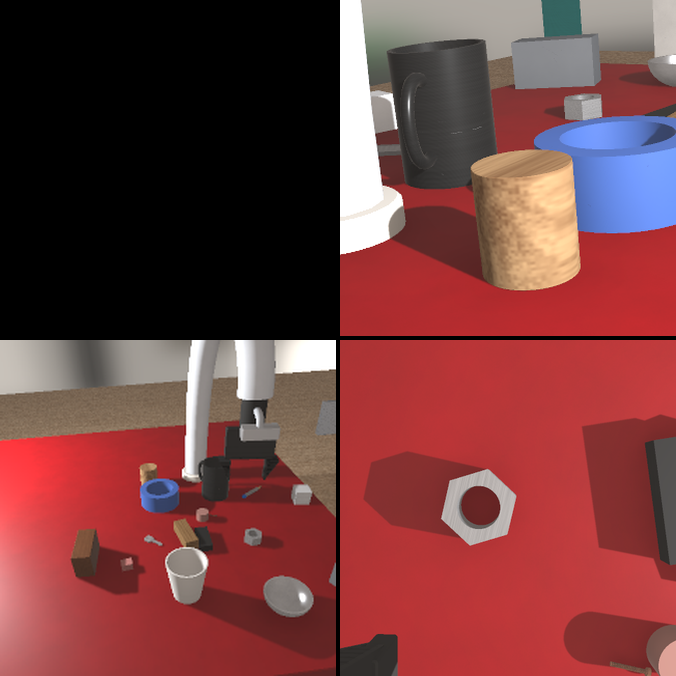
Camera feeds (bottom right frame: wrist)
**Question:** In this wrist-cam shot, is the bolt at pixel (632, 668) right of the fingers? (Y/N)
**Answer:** Y

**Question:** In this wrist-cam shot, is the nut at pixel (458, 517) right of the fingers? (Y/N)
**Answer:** N

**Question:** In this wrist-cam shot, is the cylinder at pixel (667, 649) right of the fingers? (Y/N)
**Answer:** Y

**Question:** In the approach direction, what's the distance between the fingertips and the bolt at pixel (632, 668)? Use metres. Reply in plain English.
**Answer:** For the fingertips to be even with the bolt at pixel (632, 668), the arm must advance 0.151 metres.

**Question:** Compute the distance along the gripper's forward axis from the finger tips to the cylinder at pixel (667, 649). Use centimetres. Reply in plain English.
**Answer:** Projected onto the approach axis, the distance from the fingertips to the cylinder at pixel (667, 649) comes to 13.2 centimetres.

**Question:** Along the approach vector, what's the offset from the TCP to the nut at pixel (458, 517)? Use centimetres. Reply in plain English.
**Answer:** The nut at pixel (458, 517) lies ahead of the gripper tips, along the gripper axis, by 13.3 centimetres.

